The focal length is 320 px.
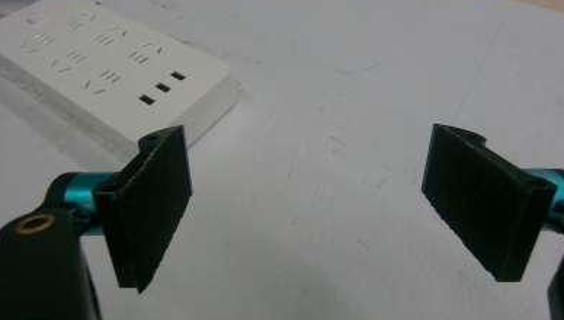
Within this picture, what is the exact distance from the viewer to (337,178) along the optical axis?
198 mm

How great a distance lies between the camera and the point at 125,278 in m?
0.076

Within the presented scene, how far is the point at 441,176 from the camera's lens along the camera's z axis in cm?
10.0

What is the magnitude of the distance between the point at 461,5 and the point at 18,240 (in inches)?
14.33

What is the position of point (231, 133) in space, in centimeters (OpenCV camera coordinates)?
(-3.5, -1.9, 22.4)

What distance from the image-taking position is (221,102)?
22.3 cm

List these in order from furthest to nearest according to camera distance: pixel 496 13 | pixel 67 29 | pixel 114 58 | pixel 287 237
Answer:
pixel 496 13 → pixel 67 29 → pixel 114 58 → pixel 287 237

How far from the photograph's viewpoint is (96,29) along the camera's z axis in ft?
0.826

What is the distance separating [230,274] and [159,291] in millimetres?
37

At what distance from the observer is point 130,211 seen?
0.074 meters

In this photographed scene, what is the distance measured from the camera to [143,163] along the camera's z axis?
0.083m

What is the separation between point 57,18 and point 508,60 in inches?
14.66

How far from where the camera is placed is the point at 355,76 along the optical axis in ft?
0.824

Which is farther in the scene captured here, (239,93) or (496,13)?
(496,13)

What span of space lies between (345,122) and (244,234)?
0.106 m

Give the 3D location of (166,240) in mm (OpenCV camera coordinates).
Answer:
(-34, 24, 92)

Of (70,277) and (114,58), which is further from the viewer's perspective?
(114,58)

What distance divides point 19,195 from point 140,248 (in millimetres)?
177

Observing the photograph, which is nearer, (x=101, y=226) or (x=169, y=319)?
(x=101, y=226)

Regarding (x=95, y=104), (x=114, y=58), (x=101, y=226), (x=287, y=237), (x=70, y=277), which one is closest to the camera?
(x=70, y=277)

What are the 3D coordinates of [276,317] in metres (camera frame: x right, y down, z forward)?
(-0.002, 0.076, 0.152)

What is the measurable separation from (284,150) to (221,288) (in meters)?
0.095

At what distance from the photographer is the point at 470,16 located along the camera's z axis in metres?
0.287
